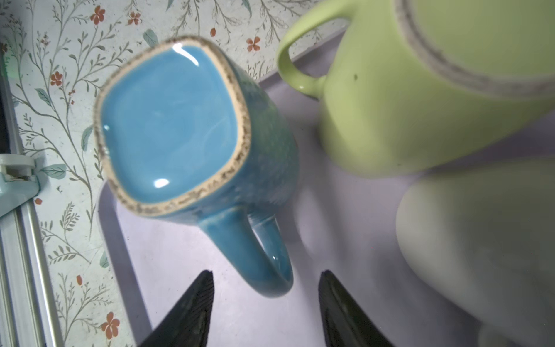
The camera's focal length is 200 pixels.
Question: If I'm looking through this camera, how far away is the point at (x=284, y=262)?
(A) 80 mm
(B) 117 mm
(C) 54 mm
(D) 37 mm
Answer: B

Question: If I'm looking through this camera, how far away is the point at (x=155, y=330)?
(A) 36 mm
(B) 170 mm
(C) 61 mm
(D) 102 mm
Answer: C

Question: If I'm looking through this camera, how far away is the point at (x=160, y=78)?
(A) 32 mm
(B) 17 mm
(C) 116 mm
(D) 61 mm
Answer: D

Question: If I'm looking through this camera, how far away is the point at (x=32, y=84)?
(A) 198 mm
(B) 343 mm
Answer: A

Question: If I'm looking through this camera, how far away is the point at (x=348, y=257)?
(A) 33 mm
(B) 147 mm
(C) 310 mm
(D) 70 mm
Answer: B

Question: If I'm looking through this camera, how far away is the point at (x=424, y=130)?
(A) 70 mm
(B) 38 mm
(C) 128 mm
(D) 235 mm
Answer: A

Question: Is the point at (x=136, y=21) less than 370 mm from the camera?
(A) No
(B) Yes
Answer: B

